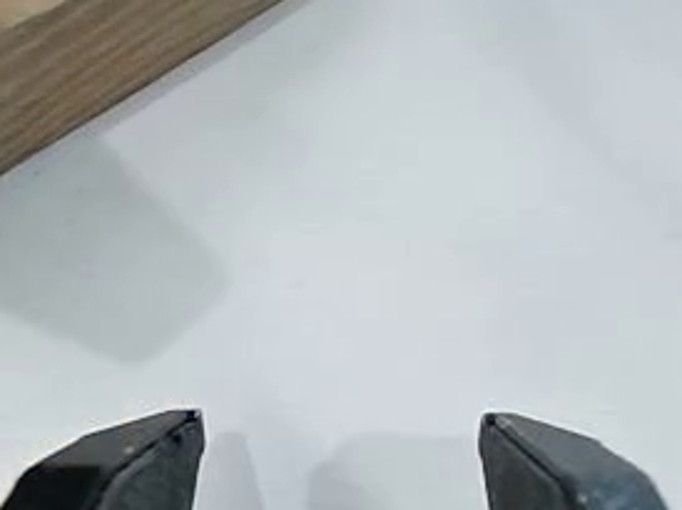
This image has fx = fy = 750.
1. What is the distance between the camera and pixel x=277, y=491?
11.4 centimeters
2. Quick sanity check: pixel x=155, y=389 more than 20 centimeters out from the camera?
No
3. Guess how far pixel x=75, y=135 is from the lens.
13.7 centimeters
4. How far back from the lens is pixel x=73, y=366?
11.9 centimeters
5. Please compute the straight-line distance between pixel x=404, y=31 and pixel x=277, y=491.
9.8 centimeters
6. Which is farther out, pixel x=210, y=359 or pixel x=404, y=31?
Pixel x=404, y=31
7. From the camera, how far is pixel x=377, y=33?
16.2 centimeters
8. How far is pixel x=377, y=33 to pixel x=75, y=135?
6.3 centimeters
